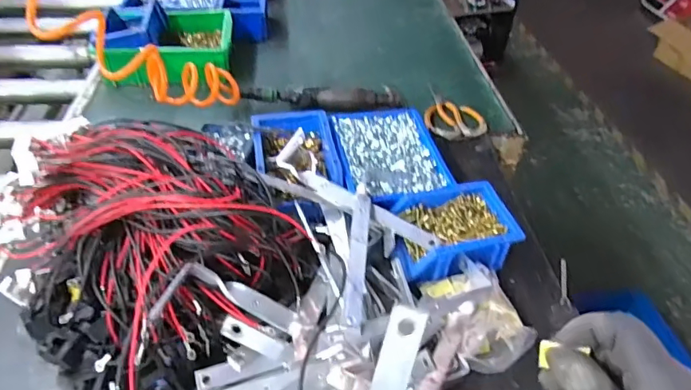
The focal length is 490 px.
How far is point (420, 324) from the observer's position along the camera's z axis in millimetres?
279

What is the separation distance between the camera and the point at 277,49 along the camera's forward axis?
1.062 m

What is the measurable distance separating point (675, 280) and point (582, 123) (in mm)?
945

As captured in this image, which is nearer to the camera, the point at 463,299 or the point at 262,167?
the point at 463,299

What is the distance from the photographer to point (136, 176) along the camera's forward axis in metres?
0.546

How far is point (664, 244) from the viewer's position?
69.37 inches

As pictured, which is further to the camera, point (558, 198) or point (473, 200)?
point (558, 198)

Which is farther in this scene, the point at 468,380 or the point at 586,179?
the point at 586,179

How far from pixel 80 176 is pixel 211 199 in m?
0.157

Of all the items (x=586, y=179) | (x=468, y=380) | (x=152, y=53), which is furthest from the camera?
(x=586, y=179)

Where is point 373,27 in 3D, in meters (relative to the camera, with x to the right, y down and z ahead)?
(0.066, -0.401, 1.171)

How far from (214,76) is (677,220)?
1.844 meters

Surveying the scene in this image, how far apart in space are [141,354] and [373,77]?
0.712 m

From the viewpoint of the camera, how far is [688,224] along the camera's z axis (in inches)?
72.24

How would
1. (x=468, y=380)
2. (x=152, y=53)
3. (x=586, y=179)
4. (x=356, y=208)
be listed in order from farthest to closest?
(x=586, y=179) > (x=152, y=53) > (x=356, y=208) > (x=468, y=380)

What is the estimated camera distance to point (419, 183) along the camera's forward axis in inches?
26.79

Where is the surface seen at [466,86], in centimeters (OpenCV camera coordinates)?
(24.0, -21.4, 96.9)

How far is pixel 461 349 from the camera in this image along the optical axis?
0.521 metres

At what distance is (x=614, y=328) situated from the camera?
0.977 feet

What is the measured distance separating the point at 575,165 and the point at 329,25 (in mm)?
1388

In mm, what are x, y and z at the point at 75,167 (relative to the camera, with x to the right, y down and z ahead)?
(-304, -31, 550)

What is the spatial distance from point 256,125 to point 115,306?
0.343m

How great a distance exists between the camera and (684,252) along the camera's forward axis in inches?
68.94
